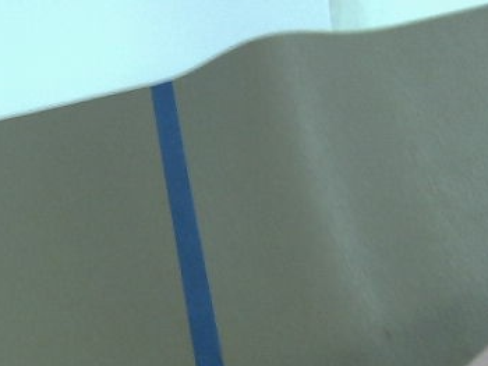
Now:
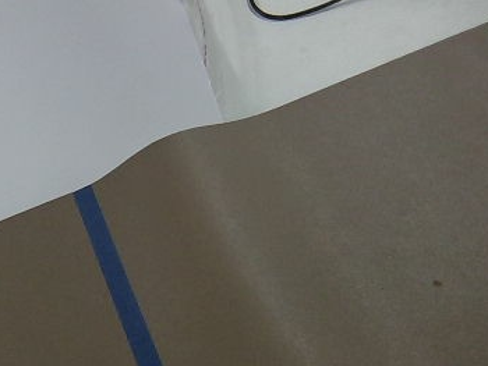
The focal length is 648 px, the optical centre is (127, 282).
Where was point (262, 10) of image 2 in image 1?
out of view
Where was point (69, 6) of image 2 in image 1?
out of view
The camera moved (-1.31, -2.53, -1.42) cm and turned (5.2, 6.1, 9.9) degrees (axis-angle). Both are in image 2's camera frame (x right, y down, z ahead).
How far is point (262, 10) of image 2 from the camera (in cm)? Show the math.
In image 1: out of view, so can't triangulate
Depth ≈ 50.8 cm
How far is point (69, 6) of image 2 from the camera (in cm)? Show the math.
In image 1: out of view, so can't triangulate
Depth ≈ 53.9 cm
